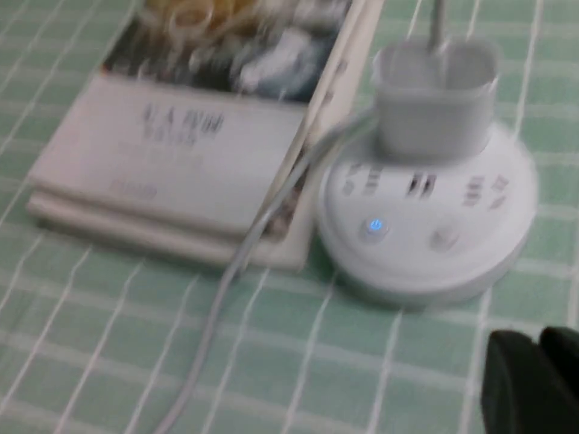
In the real scene, point (142, 240) and point (192, 234) are separated by 3.8 centimeters, point to point.
The estimated depth of point (268, 225) from the camera is 38.4 centimeters.
The distance from the camera to point (215, 157) comes out to 38.9 centimeters.
Looking at point (490, 66) and point (142, 240), the one further back is point (142, 240).
The camera is separated from point (347, 23) by 42.1 centimeters.
Seen from the camera, point (192, 234) lies at a depth of 37.3 centimeters.
Straight-line distance, point (268, 225) to point (215, 157): 6.0 centimeters.
In this image, the depth of point (76, 145) is roughly 42.5 centimeters.
